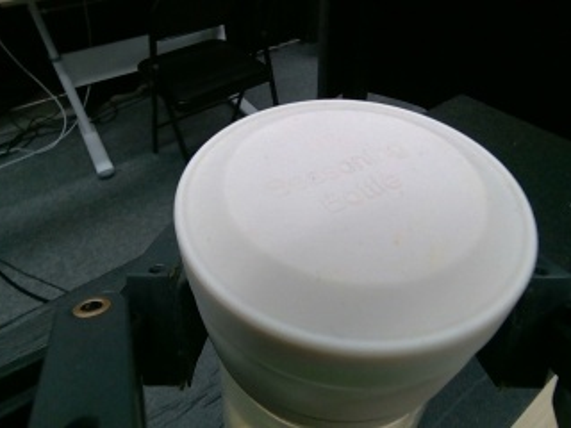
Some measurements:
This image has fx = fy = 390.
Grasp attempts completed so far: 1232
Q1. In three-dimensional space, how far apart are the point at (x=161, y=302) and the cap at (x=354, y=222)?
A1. 1.6 inches

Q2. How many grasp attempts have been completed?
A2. 1232 grasp attempts

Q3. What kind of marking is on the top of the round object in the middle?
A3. It has faint raised or pressed lettering in the same pale colour as the surface around it.

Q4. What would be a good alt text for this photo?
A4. A white-lidded container held between dark gripper jaws, with a folding chair on a carpeted floor behind.

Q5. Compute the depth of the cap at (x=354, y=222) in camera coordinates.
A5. 2.6 inches

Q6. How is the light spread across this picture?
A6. The foreground object is brightly lit on top while the background is quite dark.

